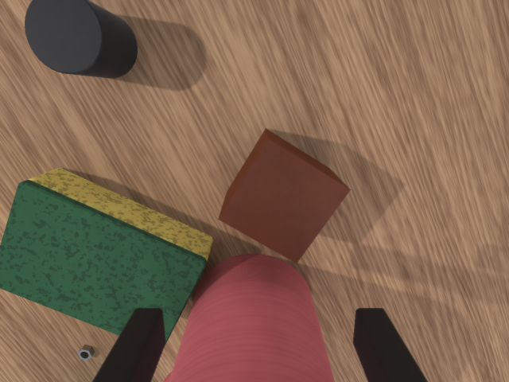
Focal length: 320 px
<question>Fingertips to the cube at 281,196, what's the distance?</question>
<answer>0.067m.</answer>
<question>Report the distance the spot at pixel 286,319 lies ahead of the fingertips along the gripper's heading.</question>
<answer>0.045m.</answer>
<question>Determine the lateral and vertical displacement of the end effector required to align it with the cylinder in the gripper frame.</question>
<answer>0.081m to the left; 0.104m up.</answer>
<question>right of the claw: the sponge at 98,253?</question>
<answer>No.</answer>
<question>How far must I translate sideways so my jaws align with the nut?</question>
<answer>0.135m to the left.</answer>
